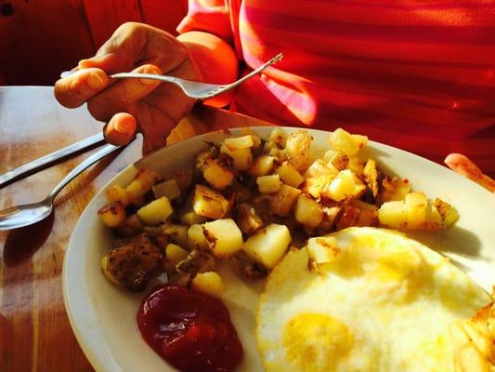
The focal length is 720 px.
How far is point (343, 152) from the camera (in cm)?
44.9
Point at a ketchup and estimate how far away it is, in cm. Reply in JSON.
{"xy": [189, 329], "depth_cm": 36.0}
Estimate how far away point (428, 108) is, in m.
0.498
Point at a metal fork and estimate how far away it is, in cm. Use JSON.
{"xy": [190, 85], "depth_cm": 44.7}
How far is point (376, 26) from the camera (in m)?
0.478
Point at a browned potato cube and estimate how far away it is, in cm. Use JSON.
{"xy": [372, 178], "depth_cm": 43.7}
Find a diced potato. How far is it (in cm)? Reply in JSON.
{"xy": [133, 263], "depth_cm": 38.4}
